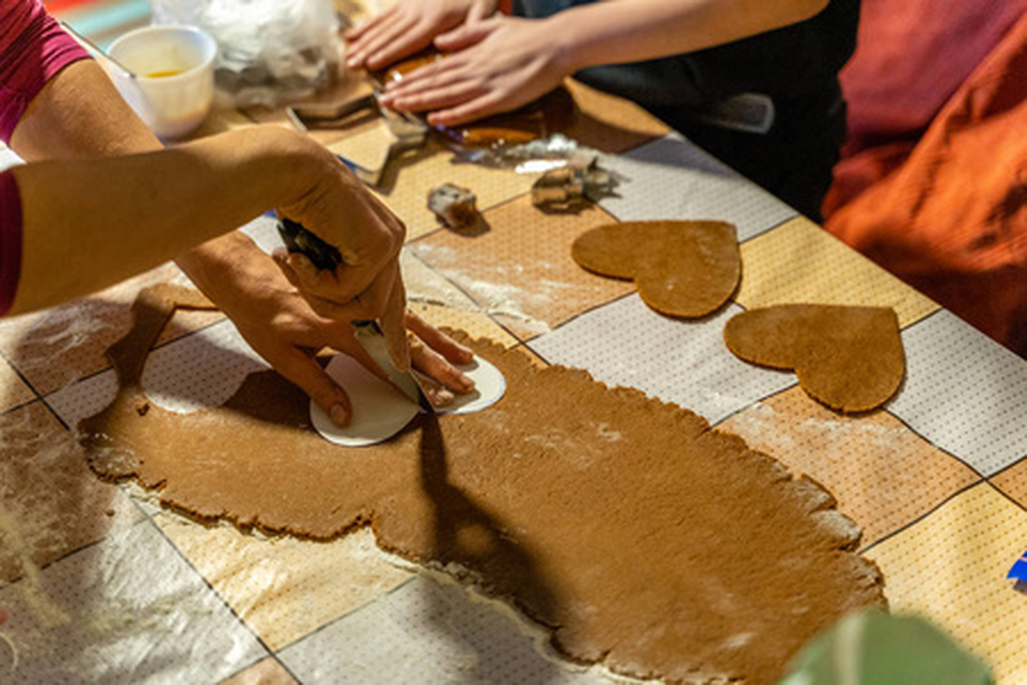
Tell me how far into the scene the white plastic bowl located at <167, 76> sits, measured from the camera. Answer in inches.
Estimated at 52.7 in.

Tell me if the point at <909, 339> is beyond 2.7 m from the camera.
no

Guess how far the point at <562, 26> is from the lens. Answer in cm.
Somewhere near 134.7 cm.

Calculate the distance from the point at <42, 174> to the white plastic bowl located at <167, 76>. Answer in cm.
About 47.5 cm.

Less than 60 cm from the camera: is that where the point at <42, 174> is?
no

